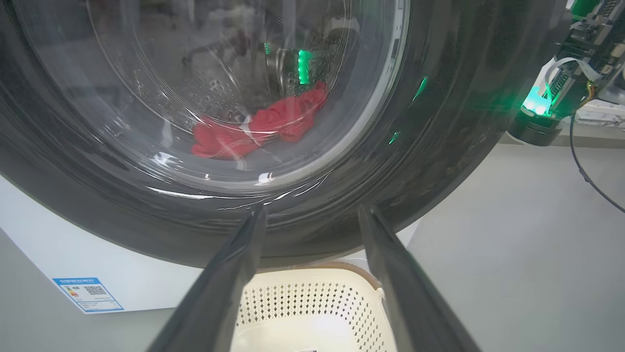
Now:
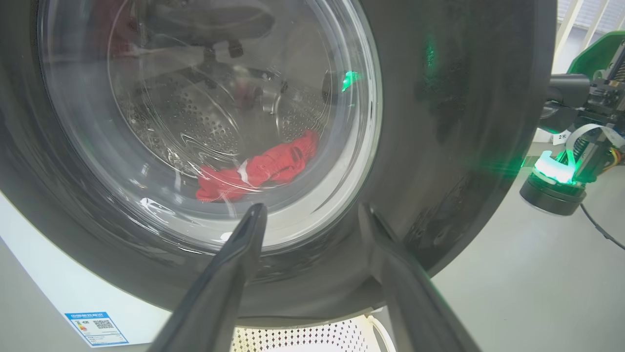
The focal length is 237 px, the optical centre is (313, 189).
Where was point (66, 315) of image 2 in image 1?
[55, 280]
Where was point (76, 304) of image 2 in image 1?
[65, 270]
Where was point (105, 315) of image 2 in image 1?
[96, 280]
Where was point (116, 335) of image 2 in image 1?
[110, 302]
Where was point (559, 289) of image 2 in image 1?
[564, 268]
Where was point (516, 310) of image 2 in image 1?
[522, 286]
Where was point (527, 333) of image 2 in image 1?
[532, 309]
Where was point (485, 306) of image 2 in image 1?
[490, 282]
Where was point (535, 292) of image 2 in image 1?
[541, 270]
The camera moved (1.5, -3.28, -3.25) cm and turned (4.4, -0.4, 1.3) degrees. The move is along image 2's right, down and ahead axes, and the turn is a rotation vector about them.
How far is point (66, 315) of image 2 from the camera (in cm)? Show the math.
Same point in image 1: (55, 280)
Lens distortion: too large to triangulate
Depth ≈ 36.7 cm
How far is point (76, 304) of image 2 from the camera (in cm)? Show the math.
Same point in image 1: (65, 270)
Lens distortion: too large to triangulate
Depth ≈ 35.8 cm
